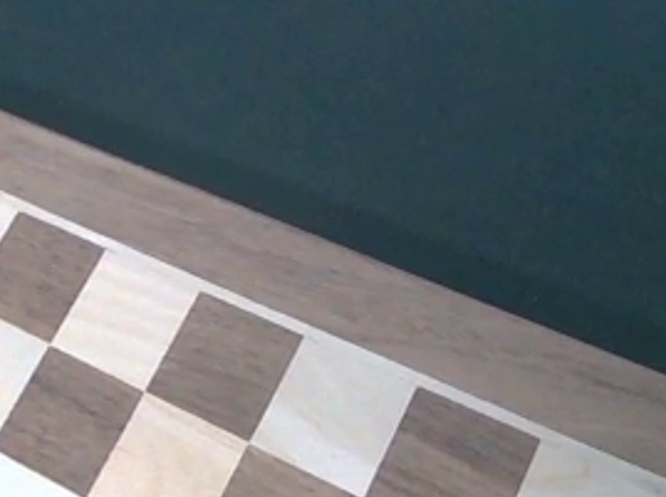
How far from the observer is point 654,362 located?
250 mm

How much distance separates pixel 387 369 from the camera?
0.769 feet

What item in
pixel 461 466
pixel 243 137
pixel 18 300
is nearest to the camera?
pixel 461 466

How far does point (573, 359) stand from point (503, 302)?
0.036m

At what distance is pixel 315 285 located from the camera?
0.246m

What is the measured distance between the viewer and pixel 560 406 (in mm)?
225

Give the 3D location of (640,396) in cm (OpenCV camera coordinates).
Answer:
(6.9, 3.4, 22.4)

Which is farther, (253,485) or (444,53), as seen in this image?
(444,53)

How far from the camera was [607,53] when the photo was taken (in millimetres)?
288

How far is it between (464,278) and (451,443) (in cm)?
5.6

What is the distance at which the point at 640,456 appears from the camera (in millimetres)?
218

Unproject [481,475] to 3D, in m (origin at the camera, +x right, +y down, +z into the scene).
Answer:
(0.033, 0.052, 0.221)

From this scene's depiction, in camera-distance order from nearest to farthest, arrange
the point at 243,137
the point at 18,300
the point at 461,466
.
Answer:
the point at 461,466 < the point at 18,300 < the point at 243,137

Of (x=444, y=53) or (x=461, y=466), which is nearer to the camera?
(x=461, y=466)

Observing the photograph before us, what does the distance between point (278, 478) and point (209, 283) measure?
0.054m

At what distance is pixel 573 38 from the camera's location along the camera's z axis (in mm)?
292

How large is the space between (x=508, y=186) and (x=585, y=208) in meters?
0.021

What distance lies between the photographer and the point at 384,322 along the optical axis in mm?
239

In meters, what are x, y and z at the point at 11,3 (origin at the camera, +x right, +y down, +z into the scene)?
(-0.112, -0.086, 0.332)

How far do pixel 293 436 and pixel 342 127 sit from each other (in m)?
0.102

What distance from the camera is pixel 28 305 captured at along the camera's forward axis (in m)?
0.255

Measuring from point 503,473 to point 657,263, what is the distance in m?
0.077
